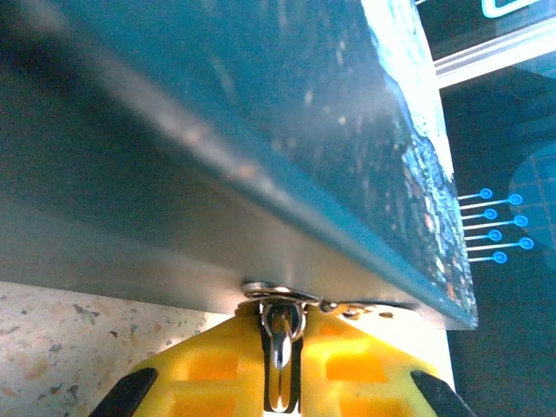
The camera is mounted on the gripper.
Q: Which is closer to where the photo was taken from, the silver hasp at pixel (276, 290) or the point at (471, 127)?
A: the silver hasp at pixel (276, 290)
Q: More than 10 cm between the camera and the tiny metal padlock at pixel (281, 346)? True or false?
A: false
Q: what depth is the point at (380, 276) at
I need it in cm.
A: 6.1 cm
Q: How far is the point at (288, 349) located from the silver hasp at pixel (276, 290)? I need it in cm.
A: 1.2 cm
